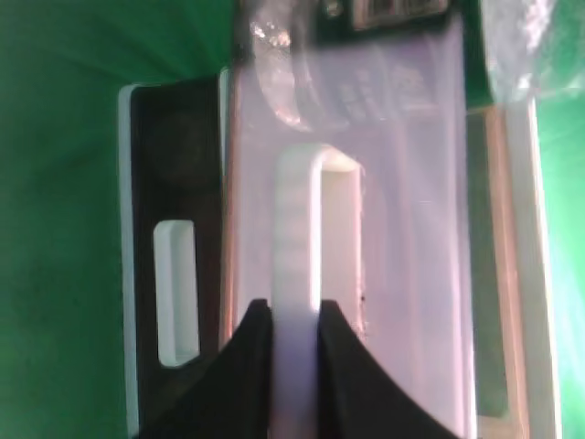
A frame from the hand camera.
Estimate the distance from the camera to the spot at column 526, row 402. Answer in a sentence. Relative to the camera, the spot at column 526, row 402 sits at a depth of 250mm.
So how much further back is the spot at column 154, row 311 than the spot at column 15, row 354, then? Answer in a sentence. Relative to the camera, the spot at column 154, row 311 is deeper than the spot at column 15, row 354 by 65mm.
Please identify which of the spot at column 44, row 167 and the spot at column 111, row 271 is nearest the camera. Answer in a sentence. The nearer to the camera, of the spot at column 44, row 167 and the spot at column 111, row 271, is the spot at column 44, row 167.
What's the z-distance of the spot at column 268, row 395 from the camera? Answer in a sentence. The camera sees the spot at column 268, row 395 at a depth of 98mm.
